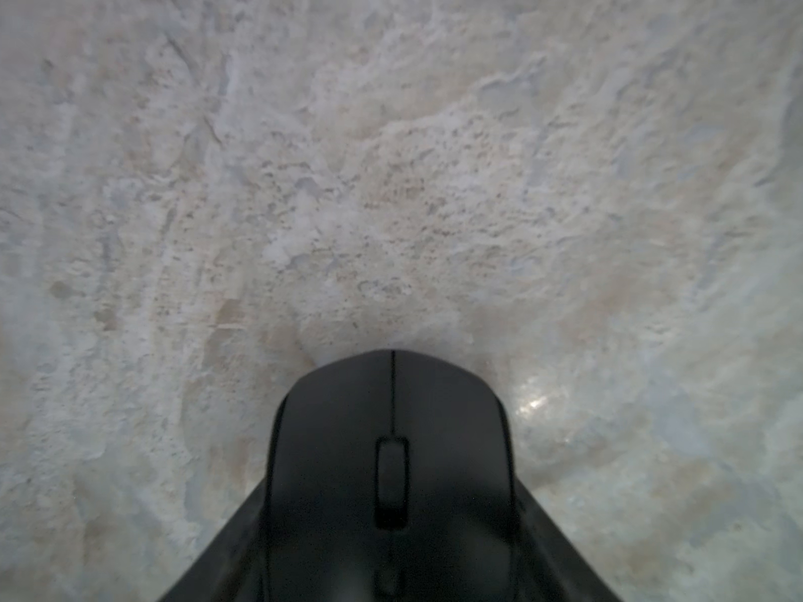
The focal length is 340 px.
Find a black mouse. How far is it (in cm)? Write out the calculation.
Pixel: (384, 475)
Edge pixels: (266, 476), (513, 476)
Size in pixels = 513 - 266 = 247 px
True size ≈ 5.3 cm
Depth = focal length × true size / size in pixels = 340 × 5.3 / 247 = 7.3 cm
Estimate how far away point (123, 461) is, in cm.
10.5
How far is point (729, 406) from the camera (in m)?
0.093
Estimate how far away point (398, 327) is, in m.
0.092
